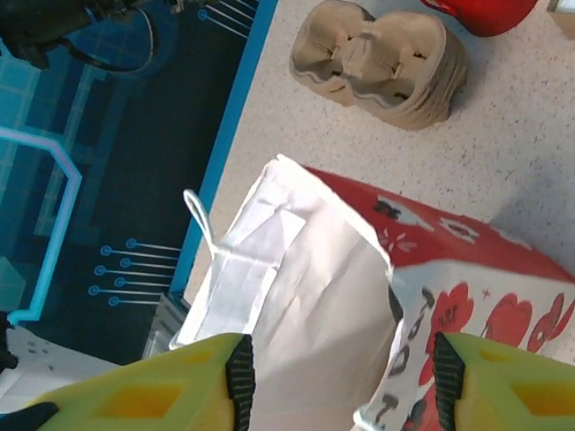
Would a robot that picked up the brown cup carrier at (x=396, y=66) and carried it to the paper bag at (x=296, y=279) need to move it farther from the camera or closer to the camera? closer
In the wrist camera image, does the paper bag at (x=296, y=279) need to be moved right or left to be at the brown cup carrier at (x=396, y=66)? right
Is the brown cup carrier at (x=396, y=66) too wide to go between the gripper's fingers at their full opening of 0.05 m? yes
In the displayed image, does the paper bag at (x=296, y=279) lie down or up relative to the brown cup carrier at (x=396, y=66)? down
